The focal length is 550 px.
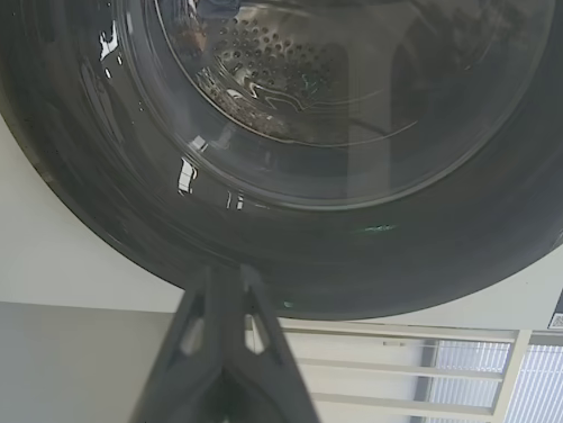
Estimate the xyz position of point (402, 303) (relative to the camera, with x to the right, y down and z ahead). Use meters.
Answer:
(0.092, 0.070, 0.433)

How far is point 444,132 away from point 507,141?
4.4 cm

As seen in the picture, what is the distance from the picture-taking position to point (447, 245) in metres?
0.42

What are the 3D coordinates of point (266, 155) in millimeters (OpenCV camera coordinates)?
(-12, -44, 444)

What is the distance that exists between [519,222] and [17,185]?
0.41 metres

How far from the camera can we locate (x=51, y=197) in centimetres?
47.6

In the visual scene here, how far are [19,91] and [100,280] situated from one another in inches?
8.65

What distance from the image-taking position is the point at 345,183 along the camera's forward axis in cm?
43.7

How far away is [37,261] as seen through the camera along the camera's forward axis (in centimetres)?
52.2

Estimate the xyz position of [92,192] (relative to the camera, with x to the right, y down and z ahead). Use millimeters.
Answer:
(-144, -13, 411)

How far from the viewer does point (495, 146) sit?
39.3cm

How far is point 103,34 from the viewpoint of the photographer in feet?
1.22

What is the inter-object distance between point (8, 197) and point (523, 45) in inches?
17.05

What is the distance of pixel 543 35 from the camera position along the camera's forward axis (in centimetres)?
36.1

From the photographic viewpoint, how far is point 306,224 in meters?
0.44

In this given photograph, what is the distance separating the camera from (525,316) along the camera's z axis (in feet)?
1.63

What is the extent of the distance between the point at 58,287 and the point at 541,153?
44.2 cm

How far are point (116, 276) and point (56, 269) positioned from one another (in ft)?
0.20
